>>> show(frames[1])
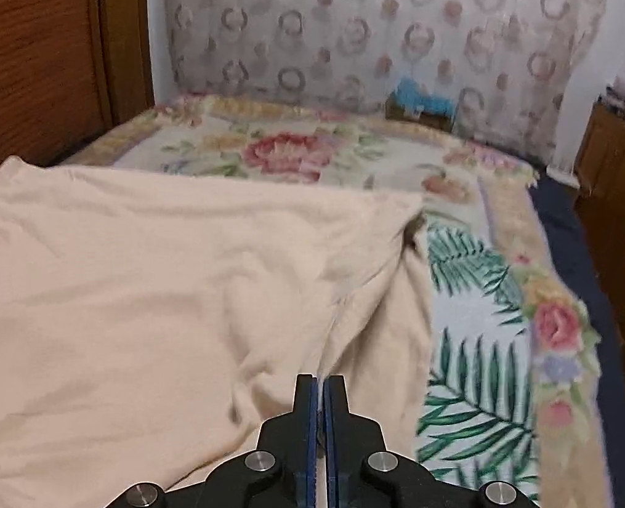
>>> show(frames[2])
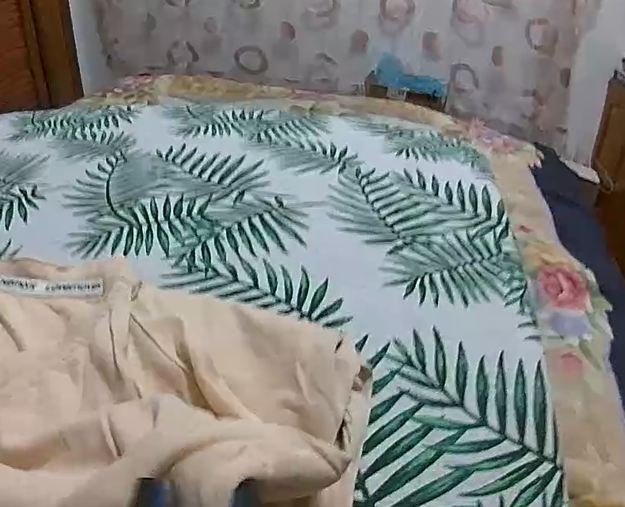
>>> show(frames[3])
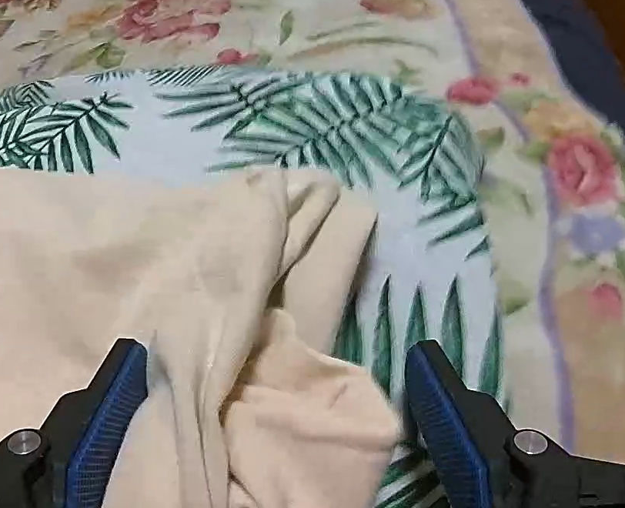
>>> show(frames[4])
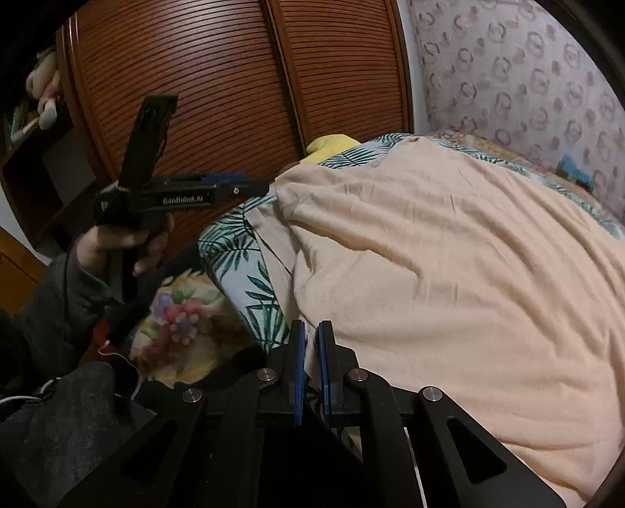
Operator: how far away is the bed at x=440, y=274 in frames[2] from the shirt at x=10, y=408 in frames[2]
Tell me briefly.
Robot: Around 24.0 cm.
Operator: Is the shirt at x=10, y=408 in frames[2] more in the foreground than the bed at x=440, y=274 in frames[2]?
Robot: Yes
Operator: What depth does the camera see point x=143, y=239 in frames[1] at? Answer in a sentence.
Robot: I'd say 29.6 cm.
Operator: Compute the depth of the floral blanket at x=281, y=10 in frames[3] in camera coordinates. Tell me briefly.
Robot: About 78.8 cm from the camera.
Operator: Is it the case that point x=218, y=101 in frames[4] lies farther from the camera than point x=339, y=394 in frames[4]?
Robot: Yes
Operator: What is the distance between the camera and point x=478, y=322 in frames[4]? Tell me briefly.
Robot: About 11.7 cm from the camera.
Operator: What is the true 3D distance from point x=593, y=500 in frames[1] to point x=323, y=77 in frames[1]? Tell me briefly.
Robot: Around 195.2 cm.
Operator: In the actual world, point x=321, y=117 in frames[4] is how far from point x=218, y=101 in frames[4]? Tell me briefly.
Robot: approx 39.9 cm
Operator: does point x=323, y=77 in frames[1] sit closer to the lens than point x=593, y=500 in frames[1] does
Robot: No
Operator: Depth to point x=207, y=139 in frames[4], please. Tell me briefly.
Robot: Around 64.9 cm.
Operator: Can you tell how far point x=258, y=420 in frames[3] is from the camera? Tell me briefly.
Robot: Roughly 10.6 cm.
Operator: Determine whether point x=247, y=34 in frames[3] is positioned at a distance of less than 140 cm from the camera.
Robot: Yes
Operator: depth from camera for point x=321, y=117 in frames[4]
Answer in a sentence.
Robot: Its depth is about 81.8 cm.
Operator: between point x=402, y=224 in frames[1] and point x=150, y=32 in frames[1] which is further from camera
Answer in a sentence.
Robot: Point x=150, y=32 in frames[1] lies farther out.
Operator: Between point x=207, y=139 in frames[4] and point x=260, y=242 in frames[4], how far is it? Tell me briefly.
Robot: About 66.8 cm apart.
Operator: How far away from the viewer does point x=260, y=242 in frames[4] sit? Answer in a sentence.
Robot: Point x=260, y=242 in frames[4] sits about 18.9 cm away.
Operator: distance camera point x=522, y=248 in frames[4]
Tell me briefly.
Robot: Roughly 14.5 cm.
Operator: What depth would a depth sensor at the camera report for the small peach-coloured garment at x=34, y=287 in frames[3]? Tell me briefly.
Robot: Looks like 13.3 cm.
